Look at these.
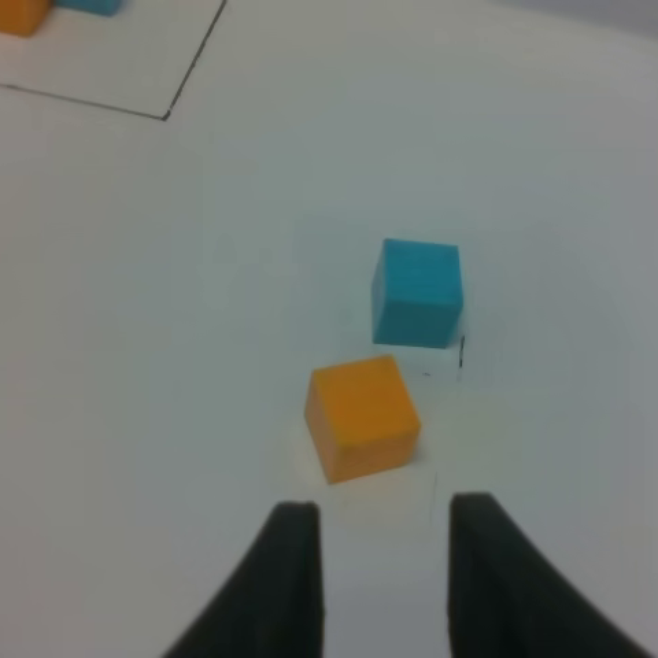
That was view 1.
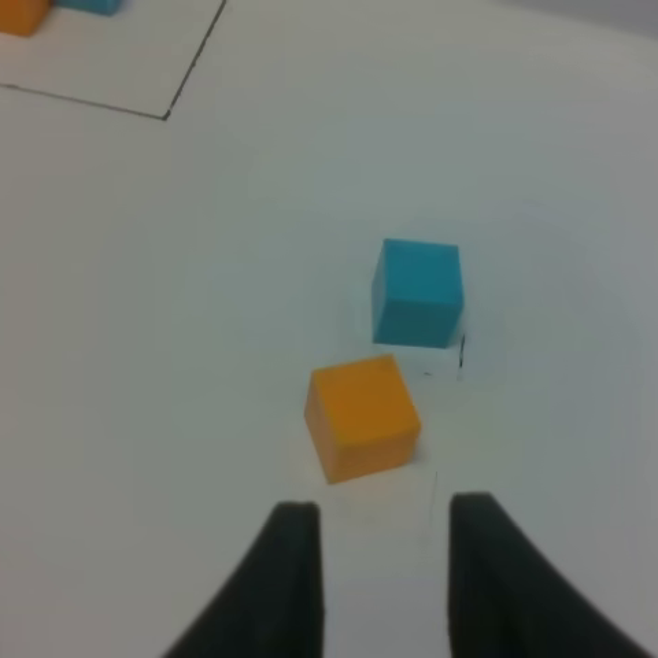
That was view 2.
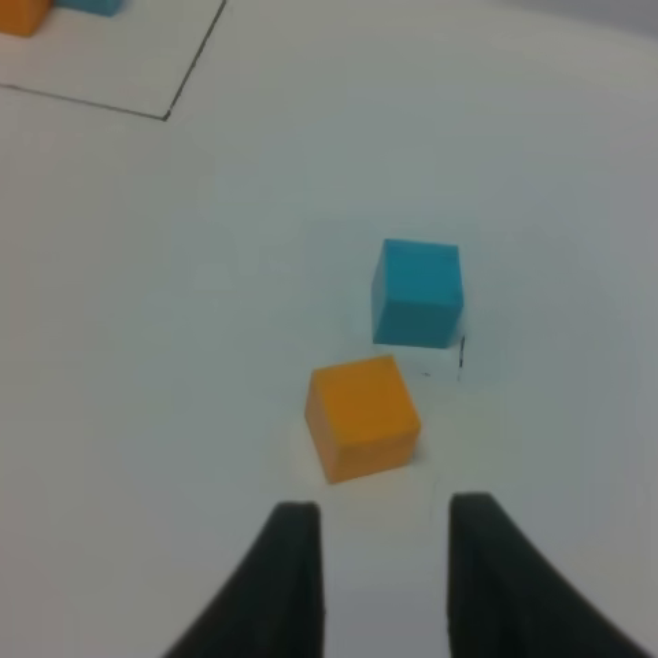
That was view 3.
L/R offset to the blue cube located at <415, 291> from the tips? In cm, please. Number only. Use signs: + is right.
+3.3

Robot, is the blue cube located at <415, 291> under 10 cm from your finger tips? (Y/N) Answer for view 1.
N

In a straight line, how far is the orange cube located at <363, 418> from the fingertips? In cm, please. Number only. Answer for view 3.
24.8

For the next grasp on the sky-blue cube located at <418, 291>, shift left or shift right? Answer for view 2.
right

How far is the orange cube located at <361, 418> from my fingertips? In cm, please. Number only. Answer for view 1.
24.7

